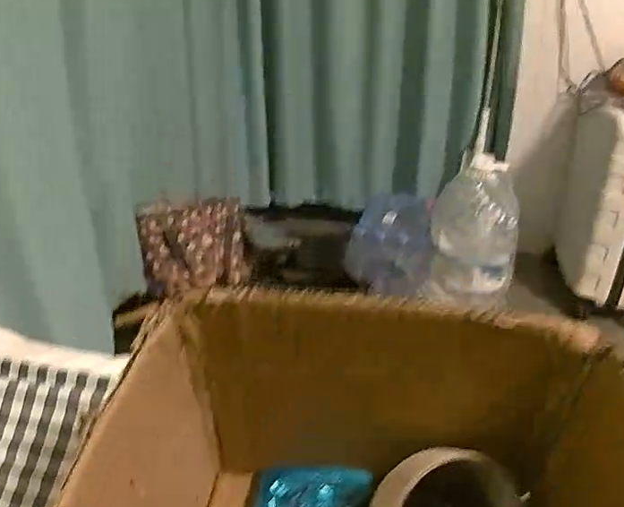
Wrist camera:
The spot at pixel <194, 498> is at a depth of 28 centimeters.
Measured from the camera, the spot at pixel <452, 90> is 180 centimeters away.
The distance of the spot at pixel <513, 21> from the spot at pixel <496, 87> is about 24 centimeters.
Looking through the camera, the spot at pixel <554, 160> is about 175 centimeters away.
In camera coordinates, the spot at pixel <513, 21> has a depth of 159 centimeters.
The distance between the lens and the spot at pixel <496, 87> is 173 centimeters.
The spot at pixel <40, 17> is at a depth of 83 centimeters.
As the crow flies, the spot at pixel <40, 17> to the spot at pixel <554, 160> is 158 centimeters.
